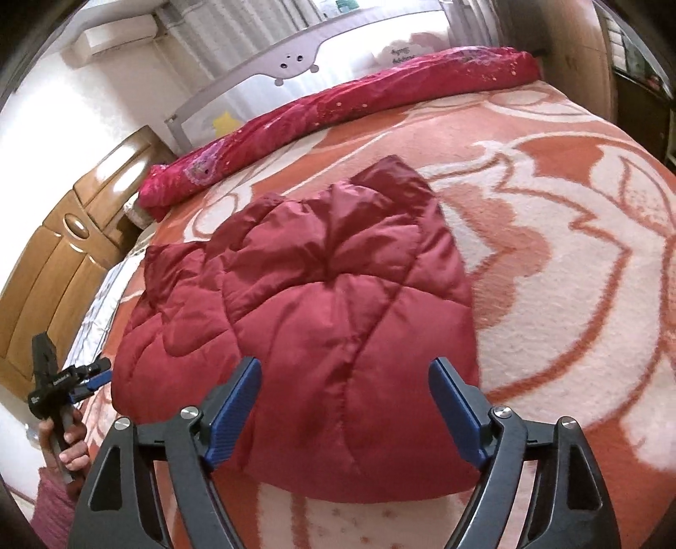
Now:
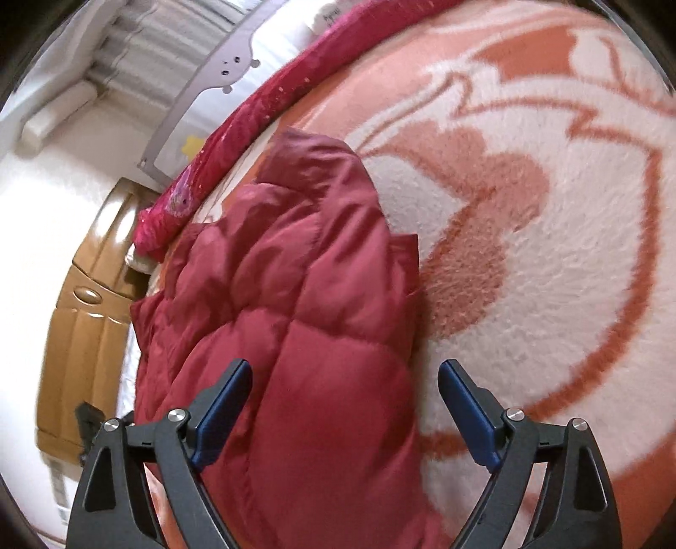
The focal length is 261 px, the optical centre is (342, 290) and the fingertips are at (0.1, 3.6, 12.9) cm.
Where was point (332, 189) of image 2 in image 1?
[427, 214]
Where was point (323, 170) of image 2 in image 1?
[418, 197]
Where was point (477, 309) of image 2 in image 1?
[494, 317]
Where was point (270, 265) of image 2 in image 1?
[384, 247]
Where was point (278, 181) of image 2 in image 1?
[382, 191]
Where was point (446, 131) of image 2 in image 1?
[488, 198]
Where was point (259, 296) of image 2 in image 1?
[367, 266]
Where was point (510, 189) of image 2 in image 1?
[525, 251]
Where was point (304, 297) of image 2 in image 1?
[417, 273]
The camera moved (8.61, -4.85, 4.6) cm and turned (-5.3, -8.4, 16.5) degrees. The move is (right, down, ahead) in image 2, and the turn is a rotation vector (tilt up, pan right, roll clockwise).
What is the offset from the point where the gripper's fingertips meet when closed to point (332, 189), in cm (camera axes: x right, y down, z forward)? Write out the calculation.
Same point in image 1: (427, 214)
Lens distortion: small
Without the rotation = (427, 214) rotated by (5.3, 8.4, -16.5) degrees = (443, 153)
Shift in x = 443 − 332 = 111 px
Pixels from centre = 443 − 342 = 101 px
Depth = (focal length × move right − pixels from centre × move ahead) ÷ shift = (261 × 8.61 − 101 × 4.6) ÷ 111 = (2247.21 − 464.6) ÷ 111 = 1782.61 ÷ 111 = 16.1 cm
Right of the camera ≈ -0.7 cm
Down from the camera ≈ -6.5 cm
From the fingertips = (right, down, depth) − fingertips = (-0.7, -6.5, 16.1) − (0.1, 3.6, 12.9) = (-0.8, -10.1, 3.2) cm
Between the fingers? no
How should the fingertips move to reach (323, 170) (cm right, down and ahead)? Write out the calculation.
Same point in image 1: (418, 197)
Lens distortion: too large to triangulate
Estimated depth ≈ 16.6 cm
Right of the camera ≈ -1.3 cm
Down from the camera ≈ -8.3 cm
From the fingertips = (right, down, depth) − fingertips = (-1.3, -8.3, 16.6) − (0.1, 3.6, 12.9) = (-1.4, -11.9, 3.7) cm
Between the fingers? no
